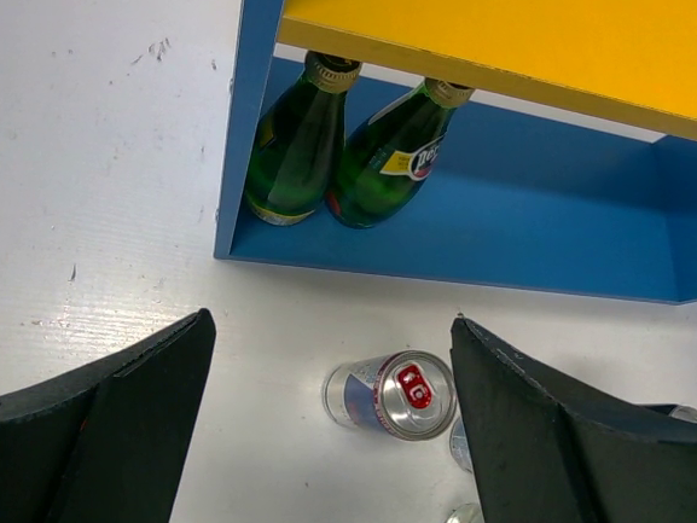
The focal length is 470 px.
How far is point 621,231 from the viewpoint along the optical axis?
51.8cm

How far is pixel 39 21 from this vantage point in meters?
0.40

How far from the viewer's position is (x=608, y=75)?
17.8cm

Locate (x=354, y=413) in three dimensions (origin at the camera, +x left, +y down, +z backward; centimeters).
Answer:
(-0.4, 10.2, -31.5)

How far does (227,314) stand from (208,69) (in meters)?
0.23

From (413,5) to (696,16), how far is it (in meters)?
0.14

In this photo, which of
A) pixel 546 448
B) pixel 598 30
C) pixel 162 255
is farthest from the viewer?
pixel 162 255

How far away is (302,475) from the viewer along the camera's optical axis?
36.6 cm

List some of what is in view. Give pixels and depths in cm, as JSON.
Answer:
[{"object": "table", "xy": [86, 158], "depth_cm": 37.9}]

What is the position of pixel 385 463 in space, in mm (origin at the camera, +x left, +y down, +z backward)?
(-31, 167, -387)

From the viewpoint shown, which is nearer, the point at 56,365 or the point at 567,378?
the point at 567,378

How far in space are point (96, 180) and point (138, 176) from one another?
32 mm

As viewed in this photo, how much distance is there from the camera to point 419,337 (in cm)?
42.5

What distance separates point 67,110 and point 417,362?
343 millimetres

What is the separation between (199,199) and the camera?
0.40m

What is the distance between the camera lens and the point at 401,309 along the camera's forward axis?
427 millimetres

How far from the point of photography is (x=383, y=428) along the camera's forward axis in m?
0.27

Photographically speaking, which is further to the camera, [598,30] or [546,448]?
[598,30]
